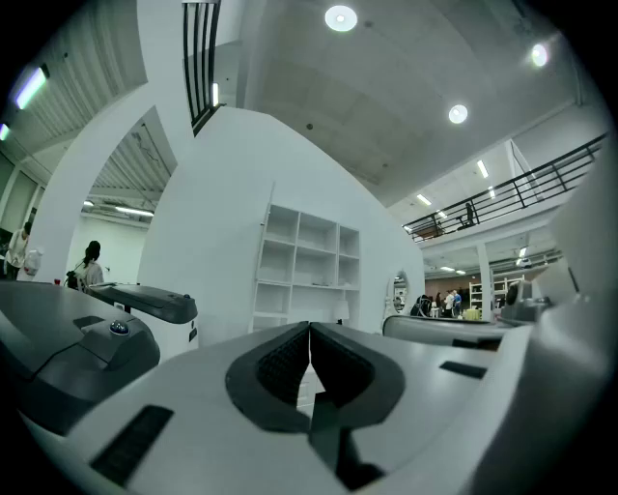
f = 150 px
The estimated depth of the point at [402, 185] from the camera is 4.580 m.
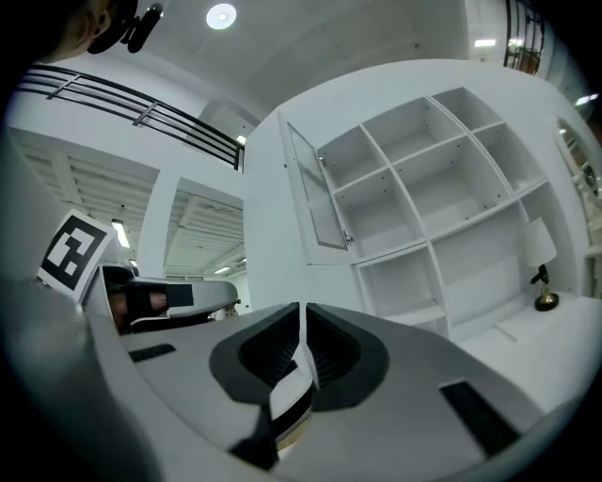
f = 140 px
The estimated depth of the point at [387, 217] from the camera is 0.680 m.
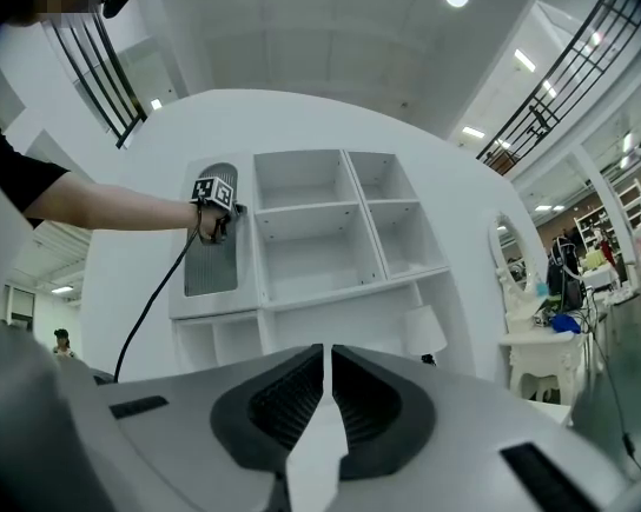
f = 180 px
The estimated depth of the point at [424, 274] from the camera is 0.582 m.
